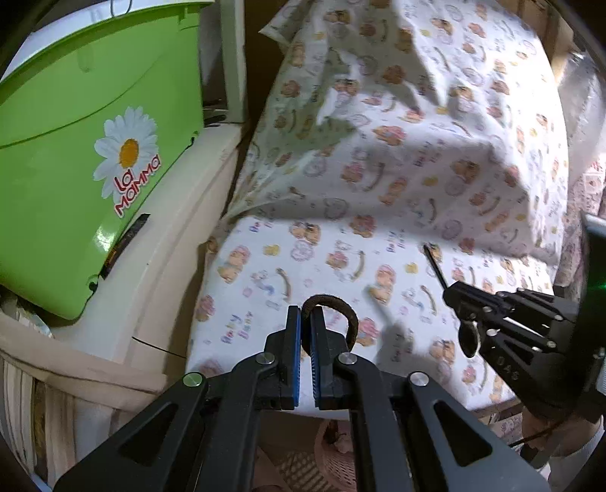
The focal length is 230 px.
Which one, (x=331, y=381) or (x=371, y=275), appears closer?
(x=331, y=381)

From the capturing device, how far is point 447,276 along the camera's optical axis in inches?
9.98

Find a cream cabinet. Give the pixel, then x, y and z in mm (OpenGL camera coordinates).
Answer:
[158, 273], at (-175, -25, -247)

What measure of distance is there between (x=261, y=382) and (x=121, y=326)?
0.697 feet

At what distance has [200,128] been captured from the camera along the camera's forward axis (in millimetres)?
344

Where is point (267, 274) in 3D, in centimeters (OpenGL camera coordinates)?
(-3.6, -2.4, -24.5)

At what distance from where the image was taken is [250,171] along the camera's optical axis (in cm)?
37.0

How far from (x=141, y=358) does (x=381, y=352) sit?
27.6cm

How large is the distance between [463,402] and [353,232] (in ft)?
0.806

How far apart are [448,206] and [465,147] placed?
3.28 inches

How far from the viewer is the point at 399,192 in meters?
0.244

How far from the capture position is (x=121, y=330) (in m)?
0.181

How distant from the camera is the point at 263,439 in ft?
1.474

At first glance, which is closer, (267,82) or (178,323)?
(178,323)

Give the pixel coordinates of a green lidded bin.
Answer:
[75,151]

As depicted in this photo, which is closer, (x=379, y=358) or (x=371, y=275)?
(x=379, y=358)

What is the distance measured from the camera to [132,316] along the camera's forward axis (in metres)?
0.199

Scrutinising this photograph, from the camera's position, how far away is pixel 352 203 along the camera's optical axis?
0.266m

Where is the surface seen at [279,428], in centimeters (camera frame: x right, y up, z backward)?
(-5.5, -44.6, -46.7)
